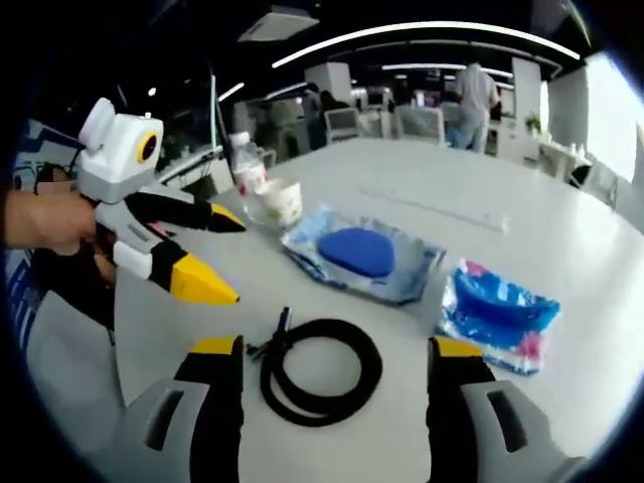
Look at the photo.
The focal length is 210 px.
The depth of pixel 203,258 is 0.334 m.
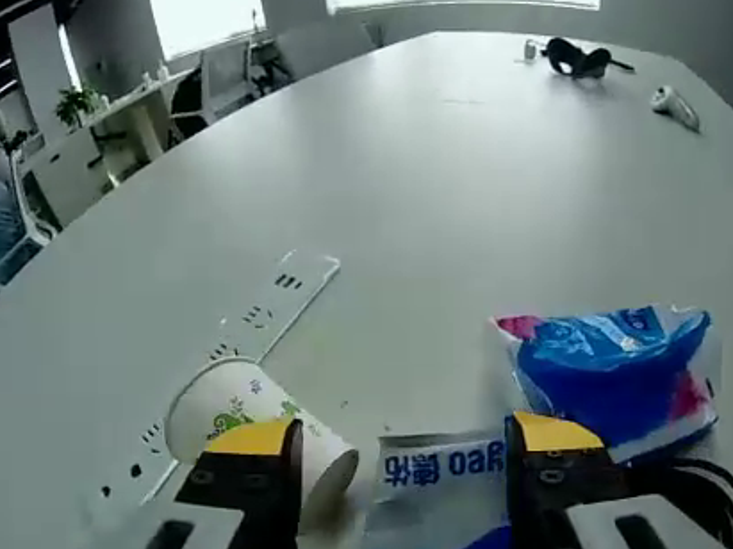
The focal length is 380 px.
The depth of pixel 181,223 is 0.443 m.
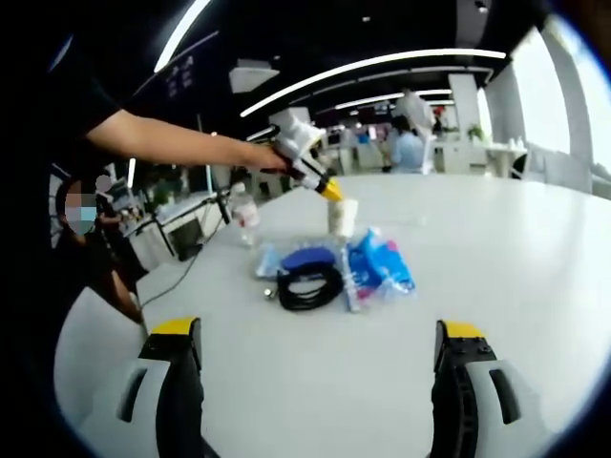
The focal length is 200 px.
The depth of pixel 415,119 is 2.009 m.
